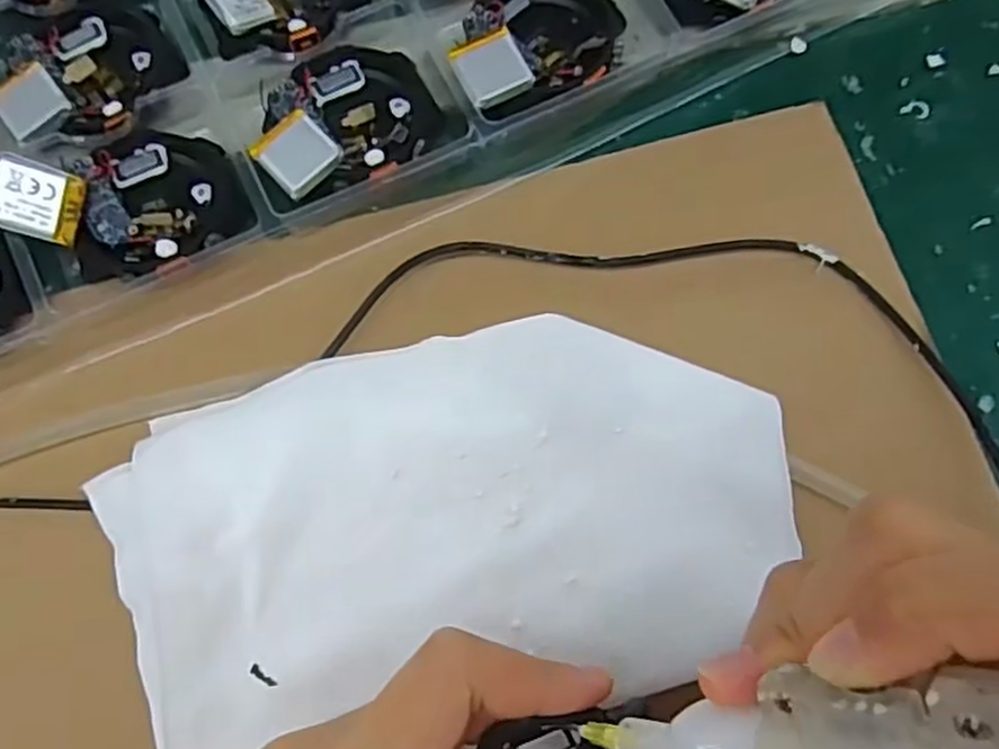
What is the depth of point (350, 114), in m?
0.24
